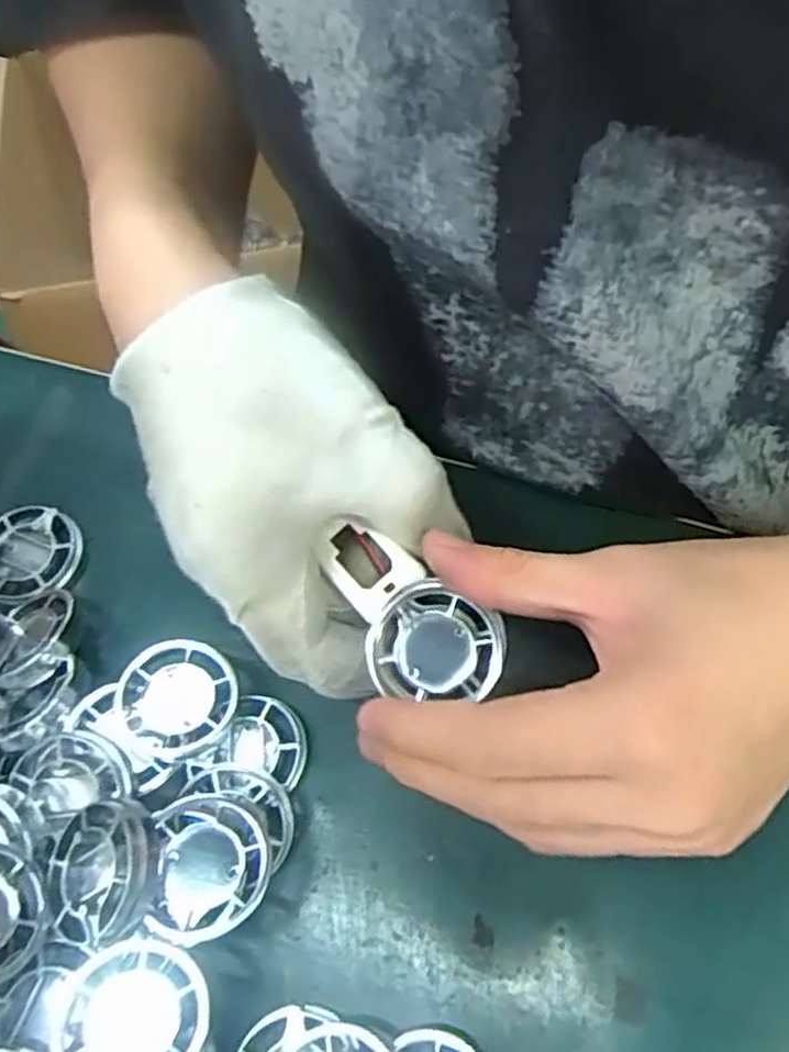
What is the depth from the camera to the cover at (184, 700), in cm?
27.0
